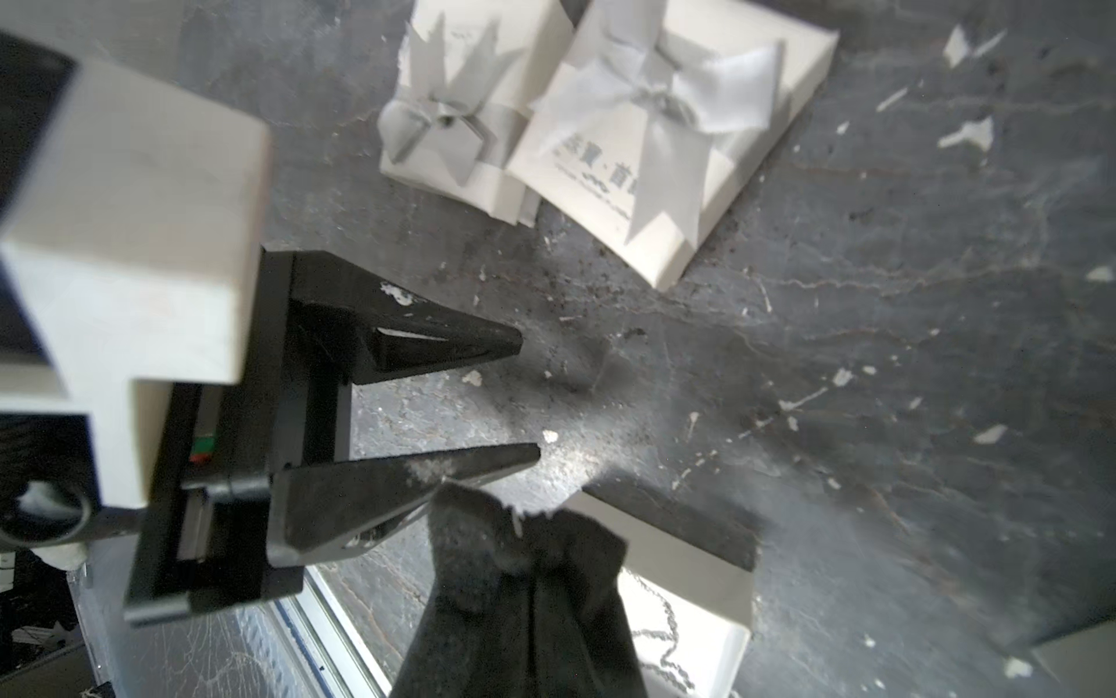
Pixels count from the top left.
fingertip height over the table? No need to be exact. 8 centimetres
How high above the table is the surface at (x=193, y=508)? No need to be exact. 12 centimetres
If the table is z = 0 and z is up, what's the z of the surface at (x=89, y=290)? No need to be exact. 15 centimetres
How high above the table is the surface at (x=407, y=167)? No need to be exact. 4 centimetres
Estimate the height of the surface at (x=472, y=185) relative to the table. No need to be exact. 4 centimetres
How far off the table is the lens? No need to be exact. 16 centimetres
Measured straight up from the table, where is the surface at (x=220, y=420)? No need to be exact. 11 centimetres
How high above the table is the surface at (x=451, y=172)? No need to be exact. 4 centimetres
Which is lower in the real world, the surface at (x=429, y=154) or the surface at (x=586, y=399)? the surface at (x=586, y=399)
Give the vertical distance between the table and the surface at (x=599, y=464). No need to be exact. 0 centimetres
